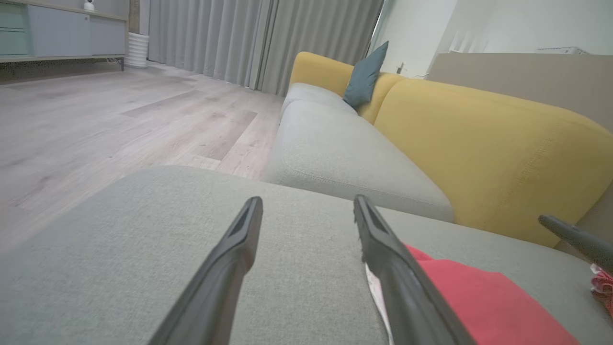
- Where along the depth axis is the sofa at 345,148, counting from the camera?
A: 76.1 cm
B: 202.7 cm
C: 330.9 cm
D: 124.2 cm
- A
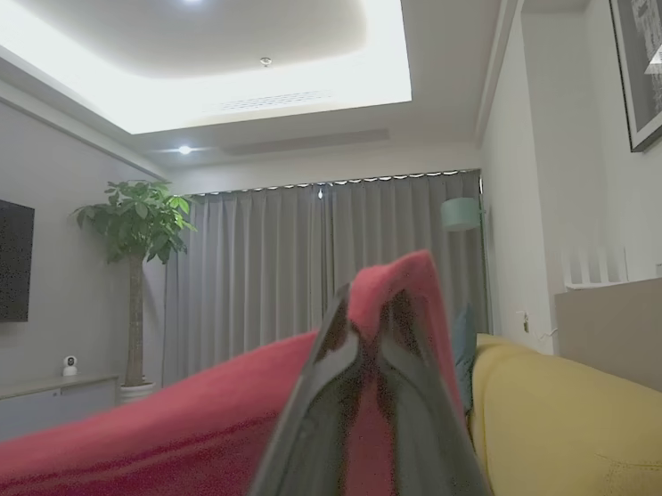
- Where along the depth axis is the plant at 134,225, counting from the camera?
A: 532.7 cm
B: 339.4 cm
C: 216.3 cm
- B
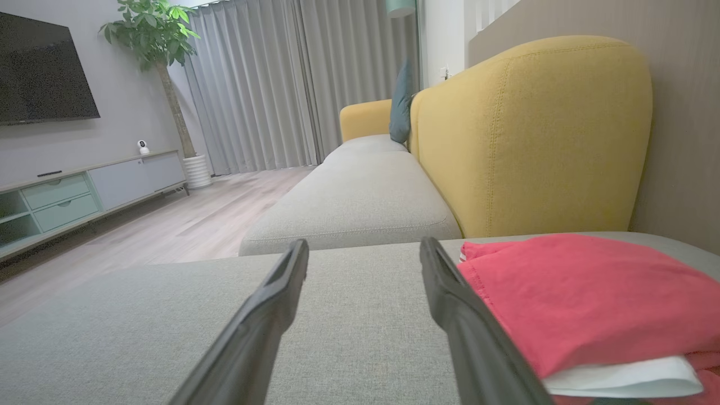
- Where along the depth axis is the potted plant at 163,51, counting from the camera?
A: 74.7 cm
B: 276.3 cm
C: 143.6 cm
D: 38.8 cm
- B
